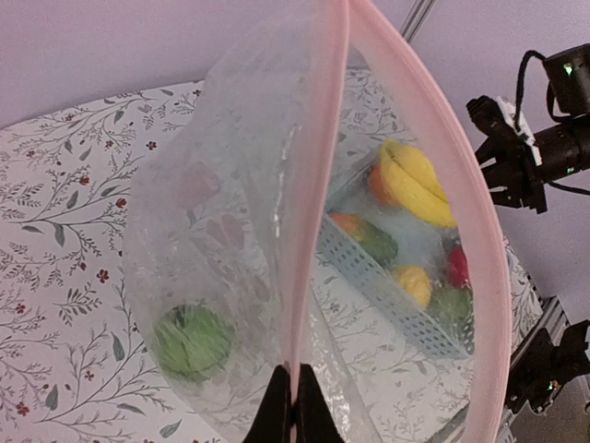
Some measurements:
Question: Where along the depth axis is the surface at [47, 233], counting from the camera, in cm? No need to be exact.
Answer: 34 centimeters

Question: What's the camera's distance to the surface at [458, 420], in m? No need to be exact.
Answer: 0.36 meters

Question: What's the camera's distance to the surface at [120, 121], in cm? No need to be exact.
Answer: 45 centimeters

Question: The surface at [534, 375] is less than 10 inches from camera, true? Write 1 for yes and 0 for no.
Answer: 0

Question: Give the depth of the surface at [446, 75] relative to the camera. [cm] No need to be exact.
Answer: 65 centimeters

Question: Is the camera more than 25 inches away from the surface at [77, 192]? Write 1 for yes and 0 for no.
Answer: 0

